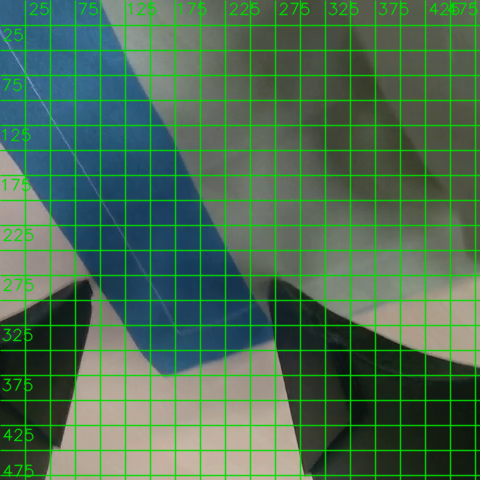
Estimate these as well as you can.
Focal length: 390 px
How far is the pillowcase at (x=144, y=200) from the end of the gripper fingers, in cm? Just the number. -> 4
